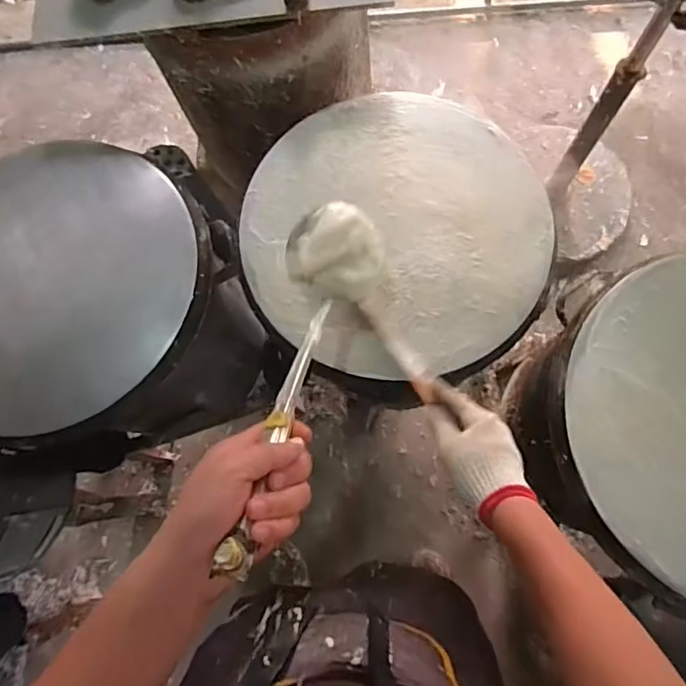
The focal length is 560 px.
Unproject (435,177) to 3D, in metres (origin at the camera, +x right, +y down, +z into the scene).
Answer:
(0.121, -0.219, 0.700)

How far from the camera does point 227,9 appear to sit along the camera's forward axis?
2.242ft

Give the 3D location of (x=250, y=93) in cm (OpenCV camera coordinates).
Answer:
(-13.9, -38.2, 80.9)

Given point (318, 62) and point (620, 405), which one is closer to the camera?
point (620, 405)

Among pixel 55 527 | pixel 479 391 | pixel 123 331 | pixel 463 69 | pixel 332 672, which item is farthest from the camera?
pixel 463 69

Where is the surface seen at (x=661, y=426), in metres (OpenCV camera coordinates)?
(0.356, 0.089, 0.623)

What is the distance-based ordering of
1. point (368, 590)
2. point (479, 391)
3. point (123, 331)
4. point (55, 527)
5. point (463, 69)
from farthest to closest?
point (463, 69)
point (479, 391)
point (55, 527)
point (368, 590)
point (123, 331)

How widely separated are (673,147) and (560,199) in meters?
0.552

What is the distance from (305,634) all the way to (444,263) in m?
0.436

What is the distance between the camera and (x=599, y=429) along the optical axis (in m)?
0.629

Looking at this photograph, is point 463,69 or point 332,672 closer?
point 332,672

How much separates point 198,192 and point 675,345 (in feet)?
2.581

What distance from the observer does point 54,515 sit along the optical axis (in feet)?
3.648

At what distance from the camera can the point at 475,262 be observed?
680 millimetres

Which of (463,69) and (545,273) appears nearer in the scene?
(545,273)

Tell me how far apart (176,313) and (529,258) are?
44.4 cm

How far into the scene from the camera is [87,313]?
0.696 meters

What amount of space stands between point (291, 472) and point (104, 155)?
0.595m

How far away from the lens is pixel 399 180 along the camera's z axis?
0.702 meters

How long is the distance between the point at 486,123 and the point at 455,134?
0.205ft

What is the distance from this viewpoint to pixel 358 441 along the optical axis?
1435 millimetres

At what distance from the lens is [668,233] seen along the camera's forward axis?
59.75 inches

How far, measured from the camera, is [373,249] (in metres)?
0.526
